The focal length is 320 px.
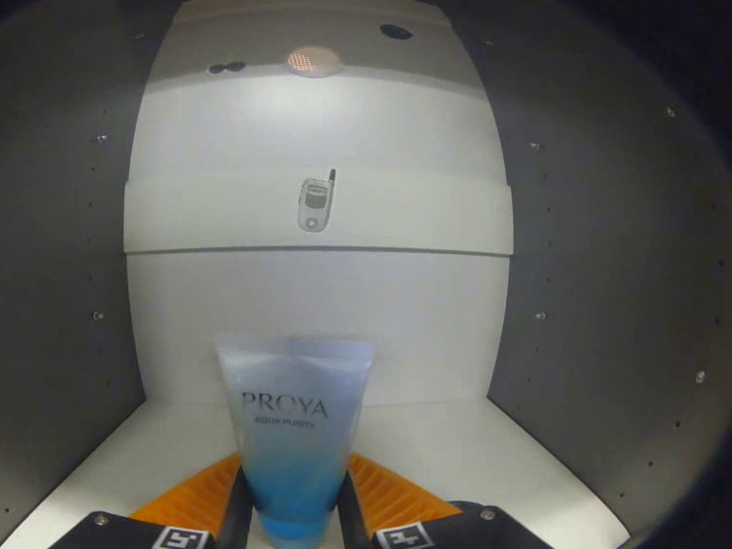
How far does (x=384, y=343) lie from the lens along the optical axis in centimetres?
26.1

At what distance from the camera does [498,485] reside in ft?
0.486

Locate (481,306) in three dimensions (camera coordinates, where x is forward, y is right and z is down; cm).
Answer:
(27.4, 10.5, 2.9)

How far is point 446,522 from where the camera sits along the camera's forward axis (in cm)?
6.1

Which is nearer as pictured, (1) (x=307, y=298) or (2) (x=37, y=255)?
(2) (x=37, y=255)

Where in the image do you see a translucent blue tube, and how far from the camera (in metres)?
(296, 439), 0.082 metres

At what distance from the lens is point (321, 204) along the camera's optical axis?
0.792 ft

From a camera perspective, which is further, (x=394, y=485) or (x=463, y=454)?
(x=463, y=454)

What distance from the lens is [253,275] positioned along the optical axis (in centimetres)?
23.5

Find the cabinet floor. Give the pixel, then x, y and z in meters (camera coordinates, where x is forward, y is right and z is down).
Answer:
[504, 478], at (0.155, 0.103, 0.146)

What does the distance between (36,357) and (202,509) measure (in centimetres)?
14.3

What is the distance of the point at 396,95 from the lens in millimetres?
256

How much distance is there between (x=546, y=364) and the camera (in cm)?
21.6

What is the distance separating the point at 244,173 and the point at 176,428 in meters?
0.246

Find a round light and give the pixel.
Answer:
(312, 61)

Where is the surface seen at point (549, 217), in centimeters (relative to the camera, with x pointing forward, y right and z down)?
(22.3, 14.9, -5.6)

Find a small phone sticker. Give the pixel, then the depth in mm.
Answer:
(315, 204), 240 mm

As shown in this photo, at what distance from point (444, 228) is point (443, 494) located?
0.733ft

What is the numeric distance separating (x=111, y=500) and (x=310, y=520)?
130mm

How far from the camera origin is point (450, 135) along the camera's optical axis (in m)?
0.264

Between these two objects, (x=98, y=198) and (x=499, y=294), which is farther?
(x=499, y=294)

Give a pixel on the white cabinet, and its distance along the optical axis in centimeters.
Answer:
(310, 304), 24.5 centimeters
